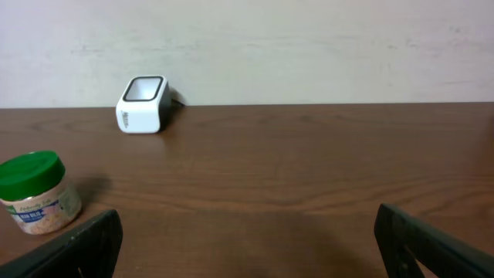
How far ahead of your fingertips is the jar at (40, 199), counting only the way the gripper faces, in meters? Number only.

0.151

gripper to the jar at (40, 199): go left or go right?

left

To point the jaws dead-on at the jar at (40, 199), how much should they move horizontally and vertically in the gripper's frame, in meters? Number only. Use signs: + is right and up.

[-0.230, -0.107]

